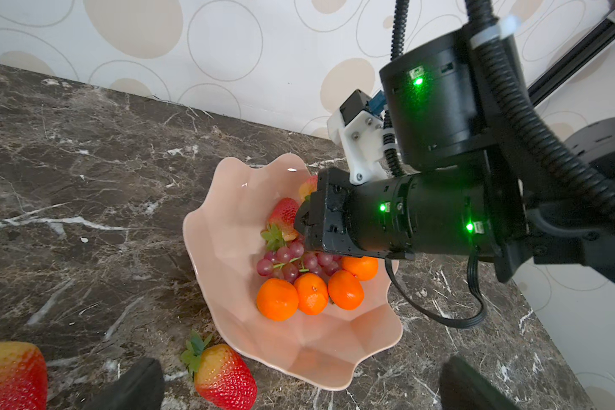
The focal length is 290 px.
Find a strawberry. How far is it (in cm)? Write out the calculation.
Position in the image: (223, 377)
Opposite edges: (185, 350), (255, 399)
Span in the image = sqrt((255 - 185)**2 + (399 - 350)**2) = 85 px
Actual span ~ 7.2 cm
Depth = focal length * actual span / span in the image = 290 * 7.2 / 85 = 24.6 cm
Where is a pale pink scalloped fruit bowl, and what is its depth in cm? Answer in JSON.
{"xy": [231, 245], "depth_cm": 31.9}
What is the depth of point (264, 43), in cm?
41.9
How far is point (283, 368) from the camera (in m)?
0.235
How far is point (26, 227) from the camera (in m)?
0.253
